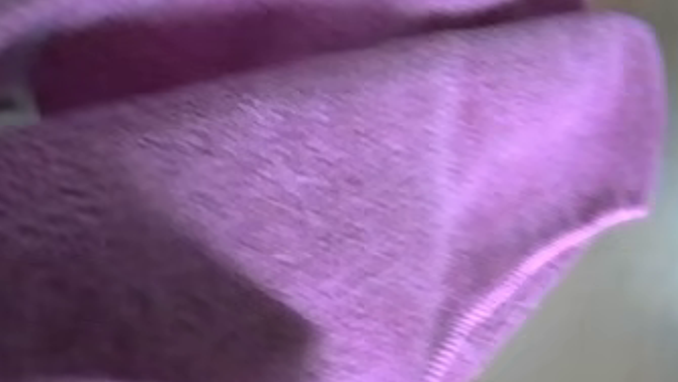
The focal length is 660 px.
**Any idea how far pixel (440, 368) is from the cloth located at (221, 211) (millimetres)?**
77 millimetres.

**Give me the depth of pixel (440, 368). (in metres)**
0.160 metres.

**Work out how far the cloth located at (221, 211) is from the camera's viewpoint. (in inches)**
4.4 inches.

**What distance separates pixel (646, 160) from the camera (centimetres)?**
25.9 centimetres.

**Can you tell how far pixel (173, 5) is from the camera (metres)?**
0.116 metres.

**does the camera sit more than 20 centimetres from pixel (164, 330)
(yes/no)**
No.

